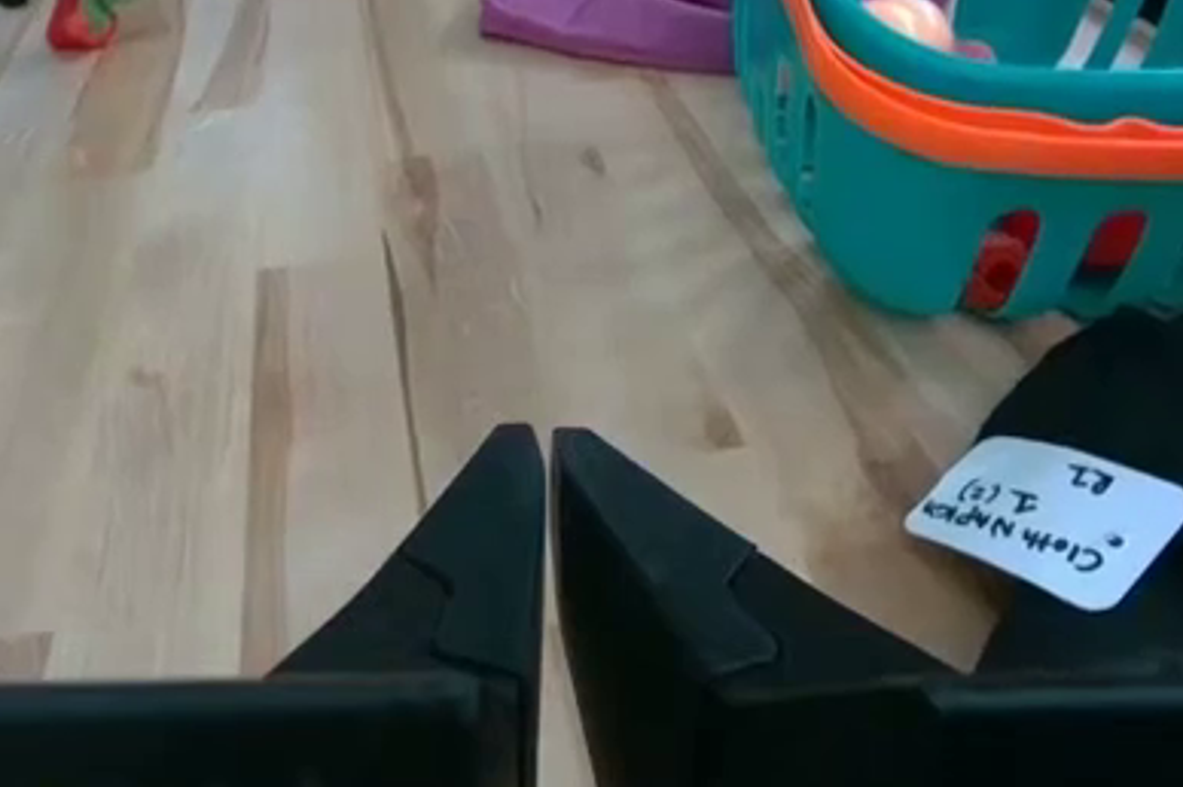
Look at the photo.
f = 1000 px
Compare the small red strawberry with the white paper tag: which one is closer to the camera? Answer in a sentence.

It looks like the white paper tag is nearer.

